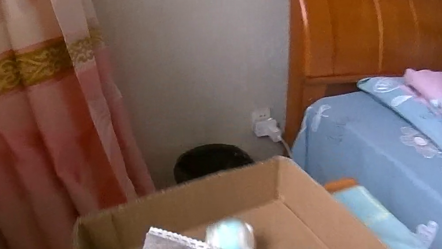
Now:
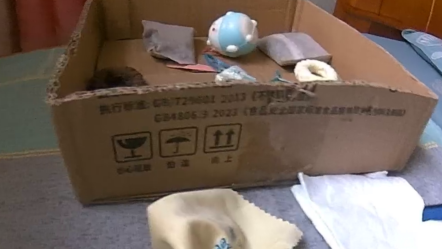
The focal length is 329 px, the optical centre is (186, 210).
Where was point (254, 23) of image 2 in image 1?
[250, 230]
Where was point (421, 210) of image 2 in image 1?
out of view
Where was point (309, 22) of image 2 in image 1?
[296, 187]
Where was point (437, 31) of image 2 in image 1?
[391, 69]
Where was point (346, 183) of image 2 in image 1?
out of view
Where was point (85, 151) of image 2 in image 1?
out of view
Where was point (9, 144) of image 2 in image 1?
out of view
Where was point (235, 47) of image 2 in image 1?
out of view
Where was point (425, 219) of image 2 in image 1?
out of view
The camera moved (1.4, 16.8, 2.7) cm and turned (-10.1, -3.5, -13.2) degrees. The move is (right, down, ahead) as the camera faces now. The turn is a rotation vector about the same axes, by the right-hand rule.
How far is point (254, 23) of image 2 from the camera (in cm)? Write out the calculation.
In image 1: (250, 230)
Lens distortion: too large to triangulate
Estimated depth ~ 28.7 cm
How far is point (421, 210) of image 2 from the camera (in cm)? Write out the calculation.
In image 1: out of view, so can't triangulate
Estimated depth ~ 19.7 cm
